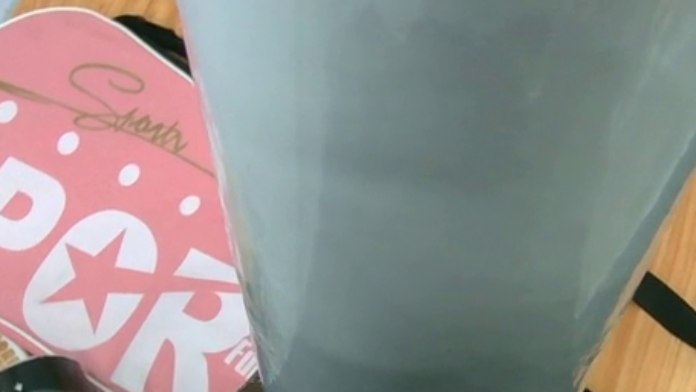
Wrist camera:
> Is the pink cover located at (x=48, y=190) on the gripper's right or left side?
Left
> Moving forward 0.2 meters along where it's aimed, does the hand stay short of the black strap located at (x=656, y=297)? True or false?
False
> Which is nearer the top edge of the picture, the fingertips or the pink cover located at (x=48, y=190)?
The pink cover located at (x=48, y=190)
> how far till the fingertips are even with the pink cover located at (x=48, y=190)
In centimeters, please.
Roughly 28 centimeters
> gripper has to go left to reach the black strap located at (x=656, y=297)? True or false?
False
